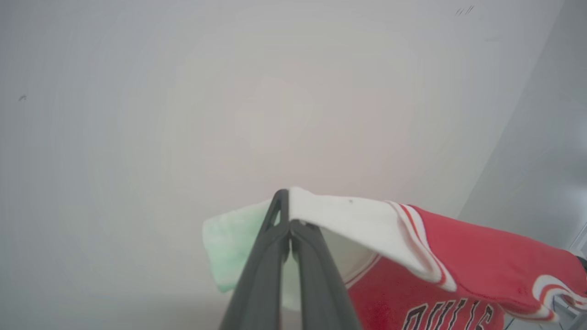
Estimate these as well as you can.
### How far away does point (96, 297) sit from the point where this was shot? I need it in centimeters. Roughly is fine.
approximately 35 cm

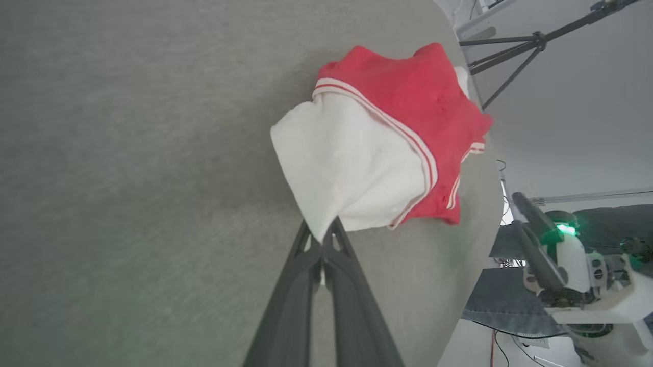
### How far away does point (274, 49) sit from the point where this was shot? I need it in centimeters. Roughly is fine.
approximately 23 cm

